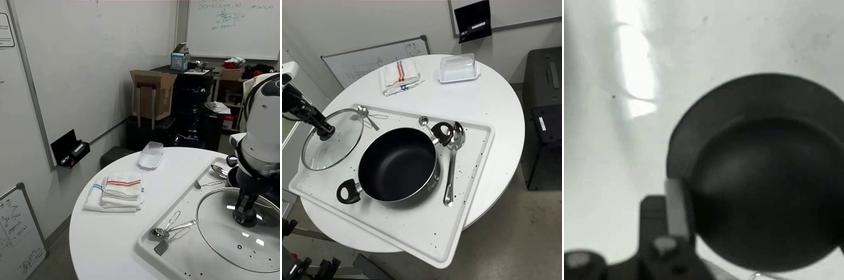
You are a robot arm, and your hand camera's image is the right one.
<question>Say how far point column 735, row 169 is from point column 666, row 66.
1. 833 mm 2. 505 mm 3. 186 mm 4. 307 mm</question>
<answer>3.</answer>
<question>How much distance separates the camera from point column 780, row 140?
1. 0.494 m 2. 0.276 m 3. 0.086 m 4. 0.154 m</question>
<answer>4.</answer>
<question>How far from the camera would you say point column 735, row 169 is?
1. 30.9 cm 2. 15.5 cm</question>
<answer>2.</answer>
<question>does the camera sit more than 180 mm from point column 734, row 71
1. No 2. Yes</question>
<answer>2.</answer>
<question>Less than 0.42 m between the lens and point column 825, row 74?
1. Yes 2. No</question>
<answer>1.</answer>
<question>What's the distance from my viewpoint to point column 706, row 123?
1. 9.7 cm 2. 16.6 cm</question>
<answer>2.</answer>
